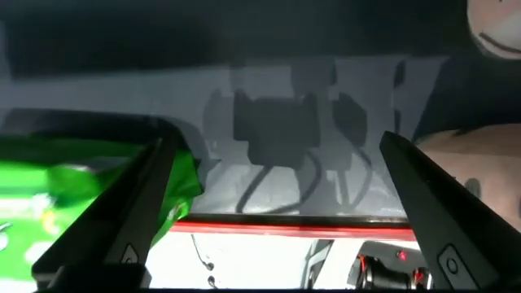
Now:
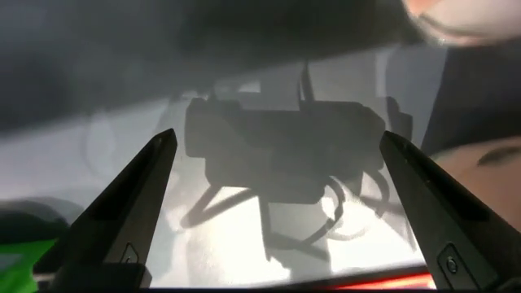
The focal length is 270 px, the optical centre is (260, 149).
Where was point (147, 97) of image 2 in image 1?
[271, 58]
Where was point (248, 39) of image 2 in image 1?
[354, 30]
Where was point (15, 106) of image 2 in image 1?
[173, 49]
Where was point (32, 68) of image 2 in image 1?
[193, 25]
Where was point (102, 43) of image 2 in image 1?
[247, 16]
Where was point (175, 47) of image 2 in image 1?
[300, 27]
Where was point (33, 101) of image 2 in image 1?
[187, 47]
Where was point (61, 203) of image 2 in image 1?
[187, 124]
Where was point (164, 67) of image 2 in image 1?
[288, 39]
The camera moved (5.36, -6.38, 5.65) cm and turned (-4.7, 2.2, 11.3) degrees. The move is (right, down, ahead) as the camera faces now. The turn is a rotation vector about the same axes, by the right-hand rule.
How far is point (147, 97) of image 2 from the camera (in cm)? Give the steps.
Same point in image 1: (271, 58)
Lens distortion: small
Without the rotation = (271, 58) rotated by (4.7, -2.2, -11.3) degrees = (240, 33)
Parallax in x = 240 - 147 = 93 px
Pixels from centre = 240 - 260 = -20 px
Depth = (focal length * move right - pixels from centre * move ahead) / parallax = (270 * 5.36 - (-20) * 5.65) / 93 = (1447.2 - (-113)) / 93 = 1560.2 / 93 = 16.8 cm
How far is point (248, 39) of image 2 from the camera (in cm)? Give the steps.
Same point in image 1: (354, 30)
Lens distortion: small
Without the rotation = (354, 30) rotated by (4.7, -2.2, -11.3) degrees = (318, -12)
Parallax in x = 318 - 248 = 70 px
Pixels from centre = 318 - 260 = 58 px
Depth = (focal length * move right - pixels from centre * move ahead) / parallax = (270 * 5.36 - 58 * 5.65) / 70 = (1447.2 - 327.7) / 70 = 1119.5 / 70 = 16.0 cm
